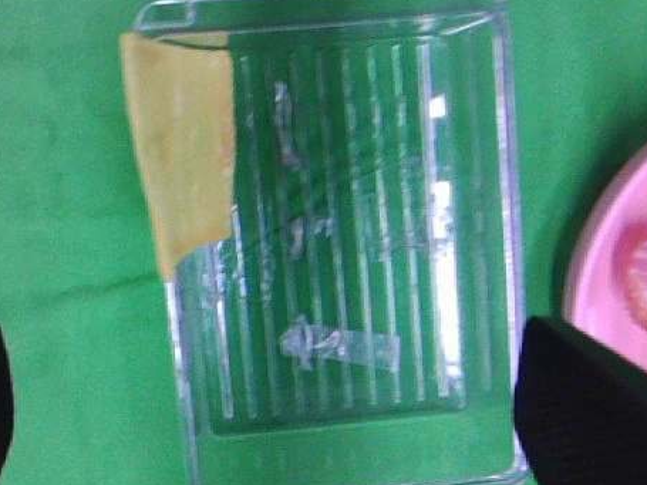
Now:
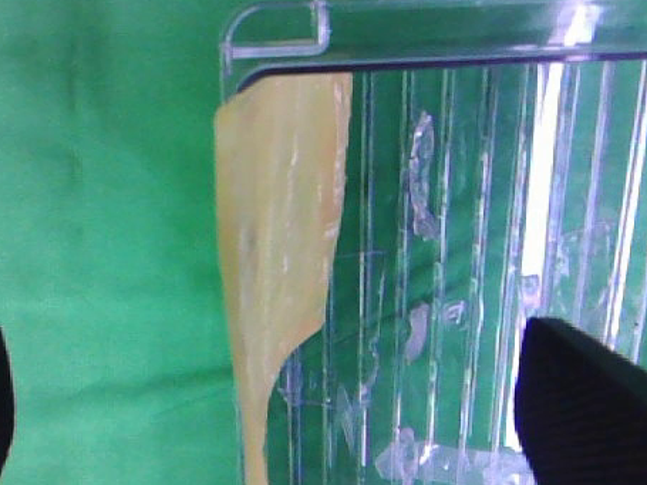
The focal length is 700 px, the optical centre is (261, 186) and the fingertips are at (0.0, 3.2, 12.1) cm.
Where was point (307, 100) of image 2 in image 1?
[197, 67]
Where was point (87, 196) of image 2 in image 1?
[64, 150]
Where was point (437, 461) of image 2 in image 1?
[326, 342]
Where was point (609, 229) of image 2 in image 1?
[419, 161]
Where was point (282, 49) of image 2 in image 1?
[169, 24]
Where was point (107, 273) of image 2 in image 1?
[79, 204]
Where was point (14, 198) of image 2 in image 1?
[15, 151]
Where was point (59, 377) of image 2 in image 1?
[47, 282]
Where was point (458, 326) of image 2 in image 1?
[326, 235]
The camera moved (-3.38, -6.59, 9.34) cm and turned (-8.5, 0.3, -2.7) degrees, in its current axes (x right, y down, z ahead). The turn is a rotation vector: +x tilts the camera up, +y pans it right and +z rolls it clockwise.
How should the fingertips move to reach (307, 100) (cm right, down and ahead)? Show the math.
In image 1: (197, 67)
Lens distortion: small
Without the rotation = (197, 67) rotated by (8.5, -0.3, 2.7) degrees = (199, -47)
Parallax in y = -47 - 100 = -147 px
Pixels from centre = -47 - 186 = -233 px
Depth = (focal length · move down - pixels from centre · move ahead) / parallax = (700 · (-6.59) - (-233) · 9.34) / (-147) = (-4613 - (-2176.22)) / (-147) = -2436.78 / (-147) = 16.6 cm
Right of the camera = (x - centre x) · depth / focal length = (307 - 261) · 16.6 / 700 = 1.1 cm
Down from the camera = (y - centre y) · depth / focal length = (100 - 186) · 16.6 / 700 = -2.0 cm
Offset = (right, down, depth) - fingertips = (1.1, -2.0, 16.6) - (0.0, 3.2, 12.1) = (1.1, -5.2, 4.5) cm
Between the fingers? no
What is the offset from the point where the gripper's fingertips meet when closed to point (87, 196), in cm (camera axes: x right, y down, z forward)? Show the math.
In image 1: (64, 150)
Lens distortion: small
Without the rotation = (64, 150) rotated by (8.5, -0.3, 2.7) degrees = (60, 35)
Parallax in y = 35 - 196 = -161 px
Pixels from centre = 35 - 186 = -151 px
Depth = (focal length · move down - pixels from centre · move ahead) / parallax = (700 · (-6.59) - (-151) · 9.34) / (-161) = (-4613 - (-1410.34)) / (-161) = -3202.66 / (-161) = 19.9 cm
Right of the camera = (x - centre x) · depth / focal length = (87 - 261) · 19.9 / 700 = -4.9 cm
Down from the camera = (y - centre y) · depth / focal length = (196 - 186) · 19.9 / 700 = 0.3 cm
Offset = (right, down, depth) - fingertips = (-4.9, 0.3, 19.9) - (0.0, 3.2, 12.1) = (-4.9, -2.9, 7.8) cm
Between the fingers? no
